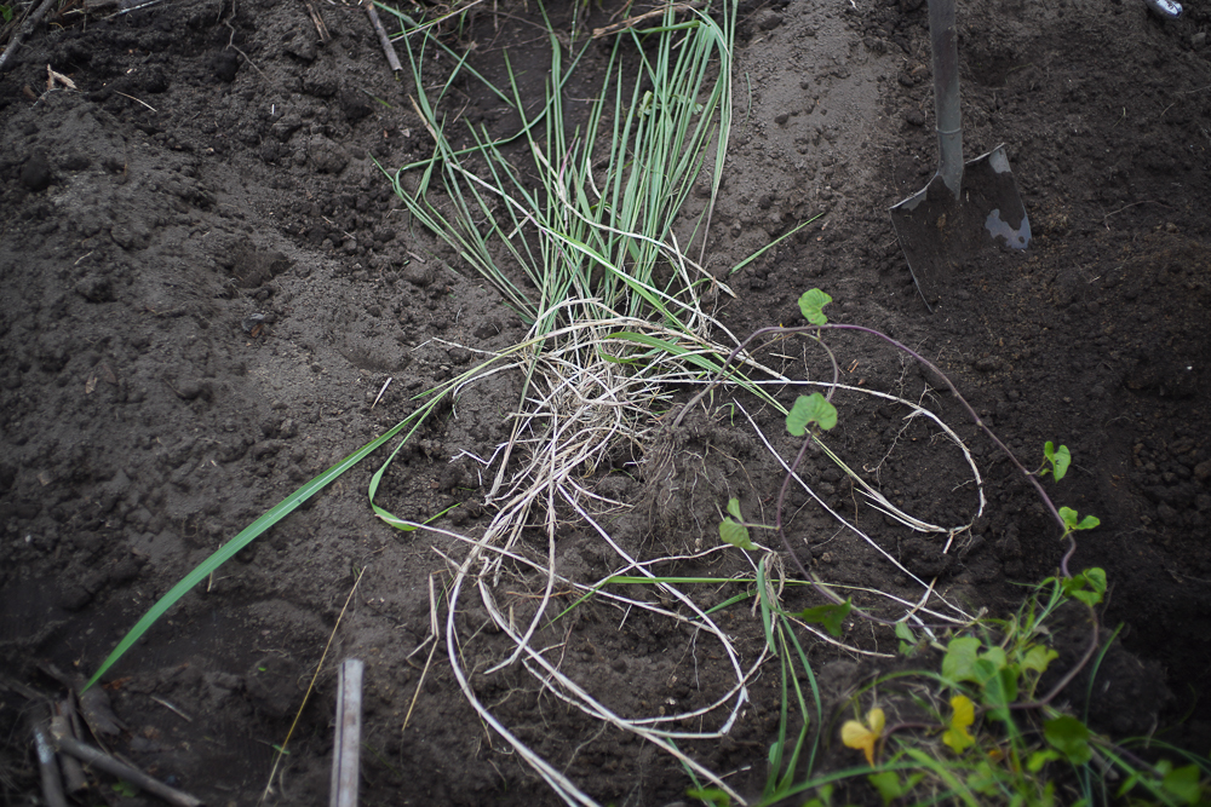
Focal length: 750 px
**Does the green grass blade @ (x=240, y=545) fall at a range of less than 200cm from the camera? Format: JSON**
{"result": true}

**I'd like the distance from the camera to the wooden stick @ (x=65, y=760). Give it in centimetres. Format: JSON**
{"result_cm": 76.3}

**How far does pixel (x=78, y=350) lie from the point of view of this shot, in centimetres? Format: JSON**
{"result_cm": 96.1}

**So how far away from us is the shovel blade @ (x=960, y=224) in this picture, in centimetres? Format: JSON**
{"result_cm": 114.2}

**How far is pixel (x=981, y=246) from where the picture was taken, in centimetres? Format: JSON**
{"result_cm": 114.1}

